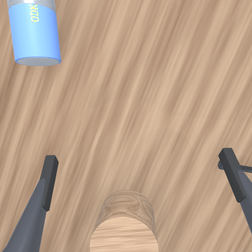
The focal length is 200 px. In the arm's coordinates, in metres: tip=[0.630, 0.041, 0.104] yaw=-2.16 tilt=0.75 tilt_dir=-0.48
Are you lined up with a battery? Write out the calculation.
Battery: at (34, 32)
Where the gripper would land, going straight down: (139, 146)
Error right in the image ≈ -0.055 m
Error up in the image ≈ 0.070 m
Image right, in the arm's axes = (cos(yaw), sin(yaw)) = (cos(-2.16), sin(-2.16)) = (-0.556, -0.831)
Image up, in the arm's axes = (-sin(yaw), cos(yaw)) = (0.831, -0.556)
Move = error right × image right + error up × image up = -0.055 × (-0.556, -0.831) + 0.070 × (0.831, -0.556) = (0.089, 0.007) m
New position = tip + move = (0.630, 0.041) + (0.089, 0.007) = (0.719, 0.048) m
Distance to move = √(0.089² + 0.007²) = 0.089 m
Lined up (within 0.02 m)? 0.089 ≥ 0.02, so no
